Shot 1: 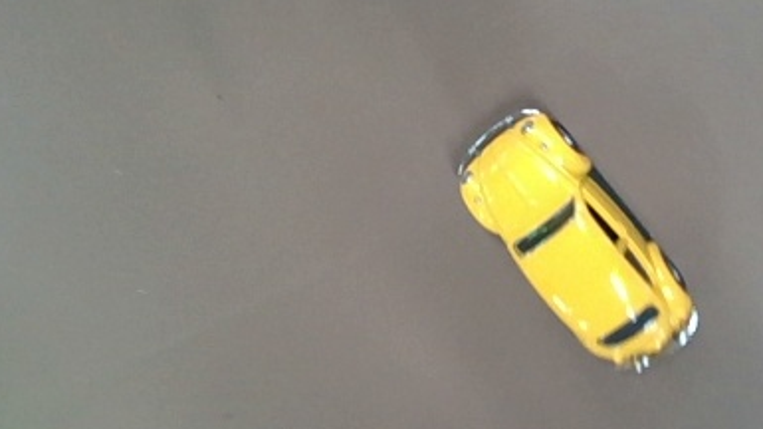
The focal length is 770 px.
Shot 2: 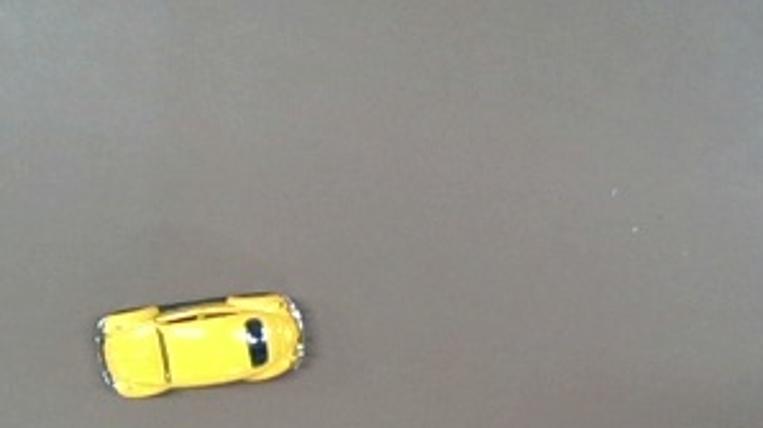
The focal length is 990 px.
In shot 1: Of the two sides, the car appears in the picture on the right.
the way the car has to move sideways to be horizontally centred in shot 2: right.
